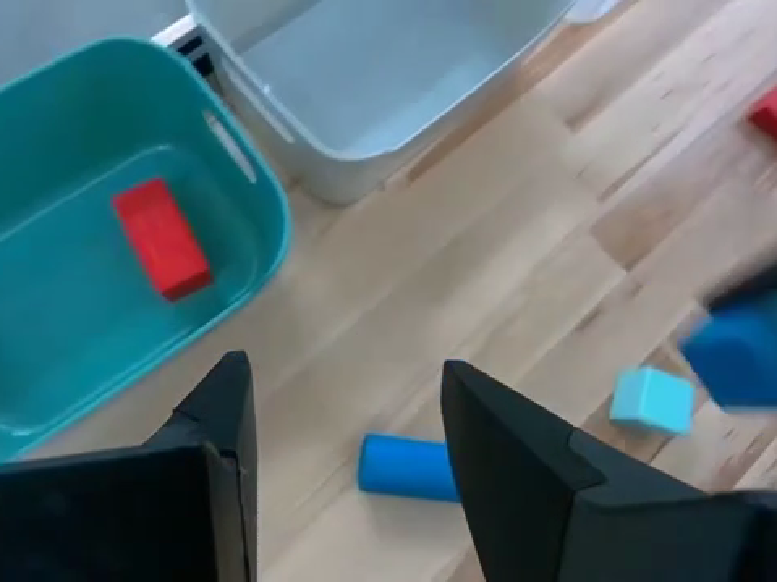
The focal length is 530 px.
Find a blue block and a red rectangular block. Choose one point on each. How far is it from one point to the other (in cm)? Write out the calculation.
Blue block: at (651, 404), depth ≈ 28.6 cm
Red rectangular block: at (157, 231), depth ≈ 28.1 cm
Difference across the image ≈ 28.5 cm
Depth difference = 28.6 − 28.1 = 0.5 cm
Straight-line distance = √(difference across the image² + depth difference²) = √(28.5² + 0.5²) = 28.5 cm
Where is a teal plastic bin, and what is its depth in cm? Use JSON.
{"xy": [0, 316], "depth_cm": 29.2}
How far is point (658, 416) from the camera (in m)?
0.284
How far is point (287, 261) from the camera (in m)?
0.316
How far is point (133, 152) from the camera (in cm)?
31.5
